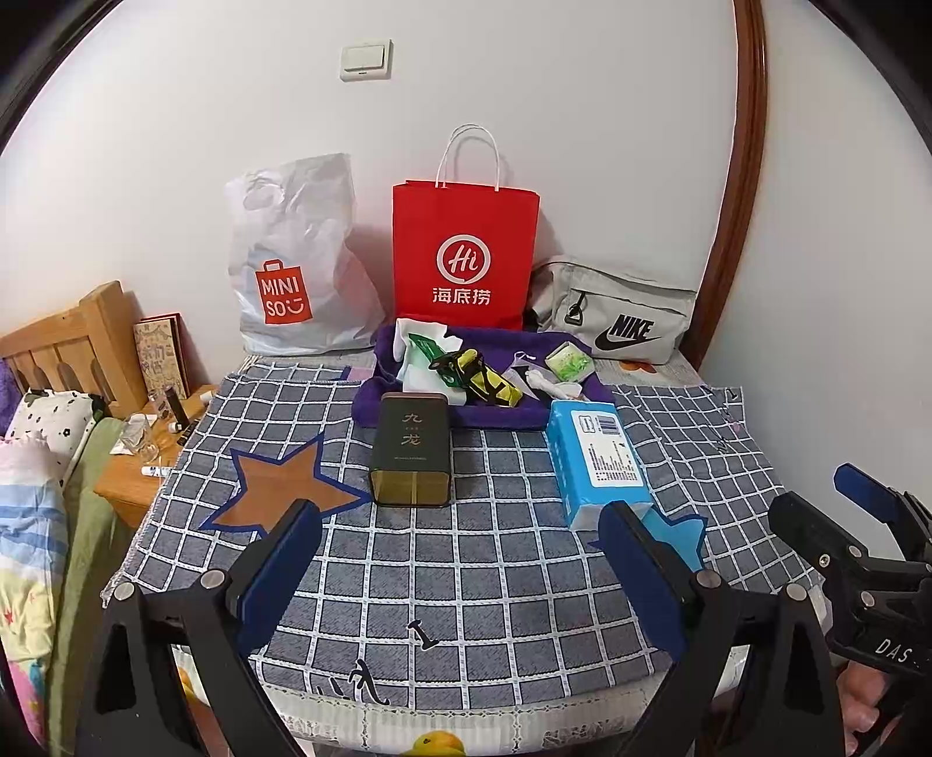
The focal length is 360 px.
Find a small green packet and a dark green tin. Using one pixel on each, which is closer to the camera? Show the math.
Small green packet: at (568, 361), depth: about 54.7 cm
Dark green tin: at (411, 449), depth: about 35.2 cm
Compare the depths: 35.2 < 54.7
Closer: dark green tin
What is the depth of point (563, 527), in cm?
36.5
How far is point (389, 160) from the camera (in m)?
0.522
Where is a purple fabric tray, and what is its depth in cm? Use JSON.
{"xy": [495, 416], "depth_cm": 45.4}
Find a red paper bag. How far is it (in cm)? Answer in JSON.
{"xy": [463, 256], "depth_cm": 53.7}
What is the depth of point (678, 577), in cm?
6.7
